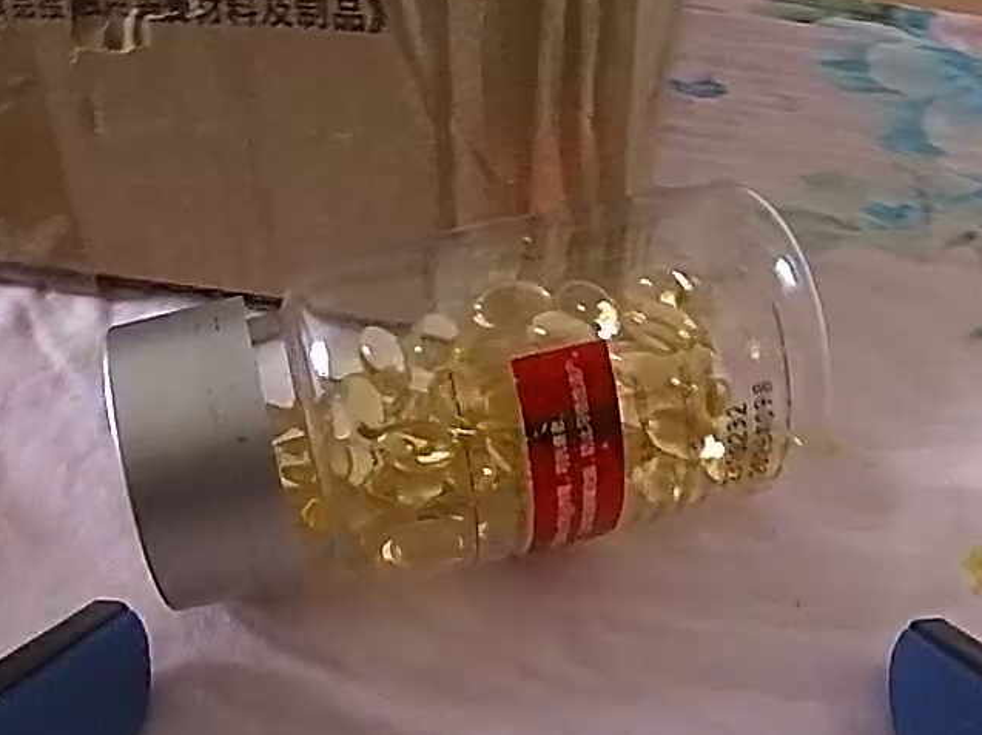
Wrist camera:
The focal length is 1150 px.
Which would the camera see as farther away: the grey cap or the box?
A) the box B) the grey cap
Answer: A
